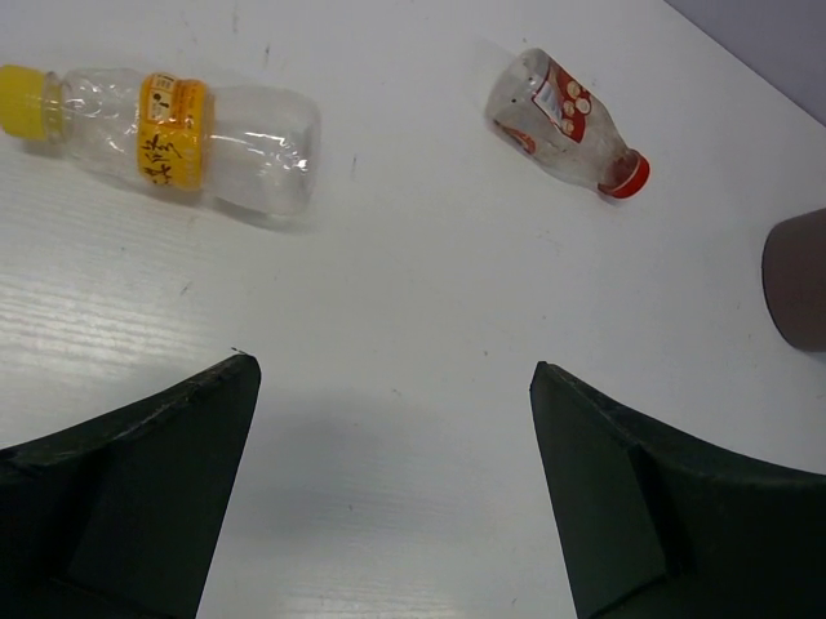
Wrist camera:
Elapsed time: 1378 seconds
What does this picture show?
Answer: Two clear plastic bottles, one with a yellow cap and one with a red cap, lie on a white surface in front of two dark gripper fingers, with part of a dark brown object at the right edge.
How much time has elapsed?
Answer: The elapsed time is 1378 seconds.
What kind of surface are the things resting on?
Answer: They are on a white, slightly marked flat surface.
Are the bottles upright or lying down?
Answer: Lying on their sides
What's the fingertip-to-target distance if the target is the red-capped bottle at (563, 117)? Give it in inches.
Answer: The straight-line distance between the gripper tips and the red-capped bottle at (563, 117) is 11.9 inches.
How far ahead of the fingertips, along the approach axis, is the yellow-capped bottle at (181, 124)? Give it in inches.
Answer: Along the tool axis, the yellow-capped bottle at (181, 124) sits beyond the tool tip by 5.3 inches.
